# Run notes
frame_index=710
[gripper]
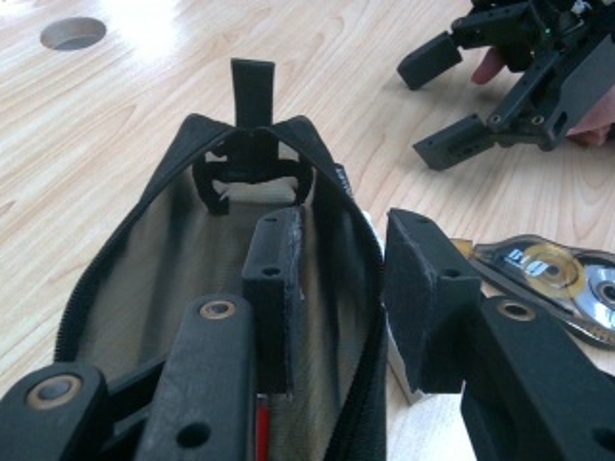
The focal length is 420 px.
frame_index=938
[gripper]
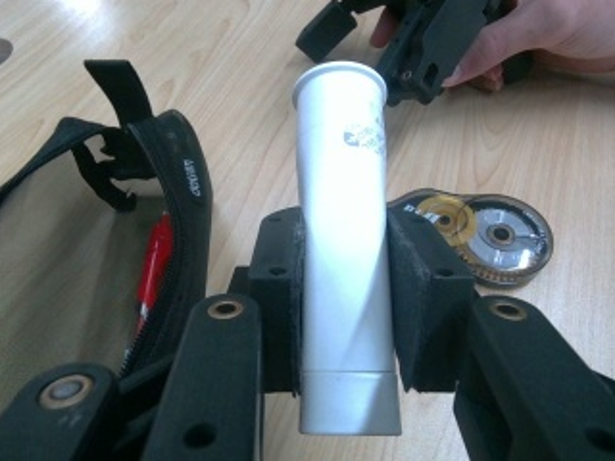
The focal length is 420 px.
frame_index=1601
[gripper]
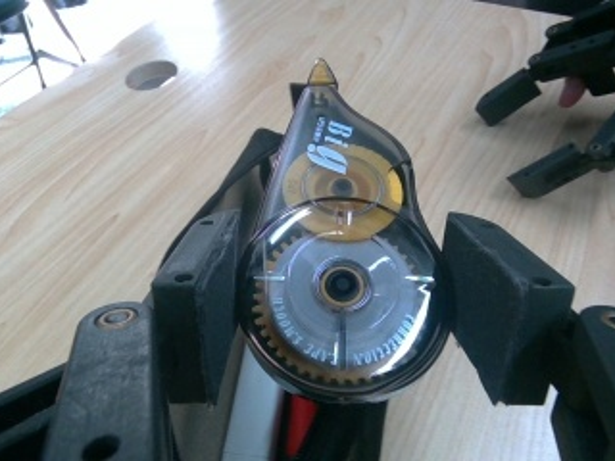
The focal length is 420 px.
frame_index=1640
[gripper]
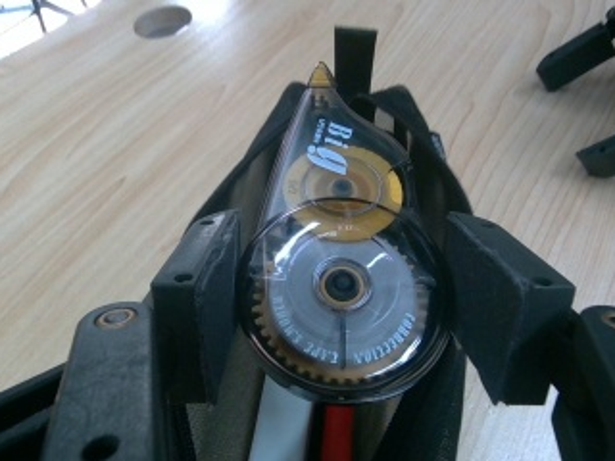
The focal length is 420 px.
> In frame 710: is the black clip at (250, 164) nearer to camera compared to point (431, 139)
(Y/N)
Y
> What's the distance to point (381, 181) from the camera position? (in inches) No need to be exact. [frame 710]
10 inches
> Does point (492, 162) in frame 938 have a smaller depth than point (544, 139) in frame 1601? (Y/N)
Y
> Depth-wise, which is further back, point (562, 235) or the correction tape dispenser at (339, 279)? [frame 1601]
point (562, 235)
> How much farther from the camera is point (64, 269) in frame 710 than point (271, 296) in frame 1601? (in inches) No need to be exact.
5 inches
